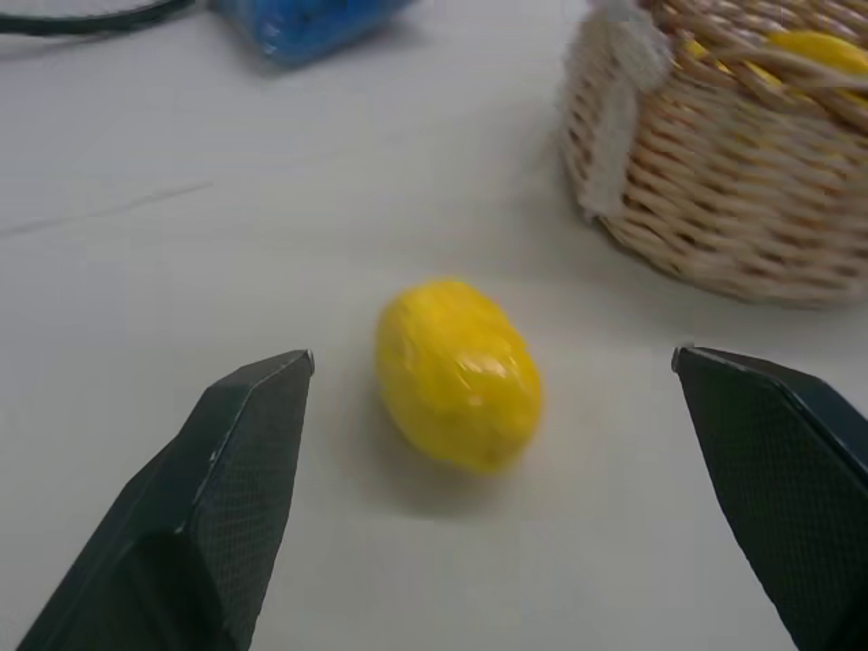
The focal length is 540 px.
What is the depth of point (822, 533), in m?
0.063
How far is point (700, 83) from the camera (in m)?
0.202
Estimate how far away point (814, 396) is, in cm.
7.1
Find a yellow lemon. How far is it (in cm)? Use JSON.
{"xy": [456, 372], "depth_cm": 15.8}
